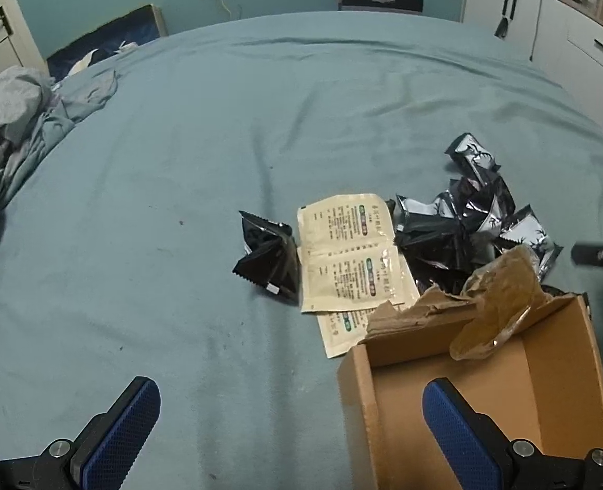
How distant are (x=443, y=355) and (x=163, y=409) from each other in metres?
0.211

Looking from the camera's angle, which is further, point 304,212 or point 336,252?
point 304,212

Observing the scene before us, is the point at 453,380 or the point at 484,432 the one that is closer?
the point at 484,432

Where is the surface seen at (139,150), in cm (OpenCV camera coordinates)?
(-20.7, -12.9, 36.7)

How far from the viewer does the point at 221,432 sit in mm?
185

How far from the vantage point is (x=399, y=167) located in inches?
12.70

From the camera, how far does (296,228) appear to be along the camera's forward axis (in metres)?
0.280

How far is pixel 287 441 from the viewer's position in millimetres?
182

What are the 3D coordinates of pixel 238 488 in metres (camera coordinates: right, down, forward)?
(-0.041, 0.158, 0.163)

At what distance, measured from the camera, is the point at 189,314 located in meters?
0.237

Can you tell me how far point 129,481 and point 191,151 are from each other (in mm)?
340

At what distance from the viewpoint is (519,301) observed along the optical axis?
0.153 meters

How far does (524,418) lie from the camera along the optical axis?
18.0cm

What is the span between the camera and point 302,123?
14.61 inches

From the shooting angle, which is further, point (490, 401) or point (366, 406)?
point (490, 401)

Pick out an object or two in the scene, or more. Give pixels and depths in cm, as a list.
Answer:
- teal bed sheet (192,192): 31.3 cm

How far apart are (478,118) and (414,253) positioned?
30.5 centimetres

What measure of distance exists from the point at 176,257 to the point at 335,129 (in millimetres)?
230
